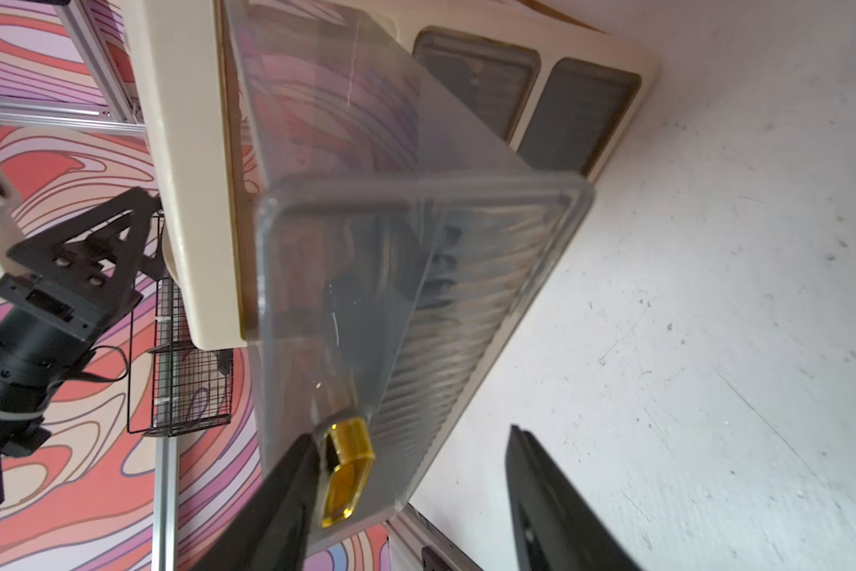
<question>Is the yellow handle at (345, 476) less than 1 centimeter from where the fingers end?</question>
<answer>no</answer>
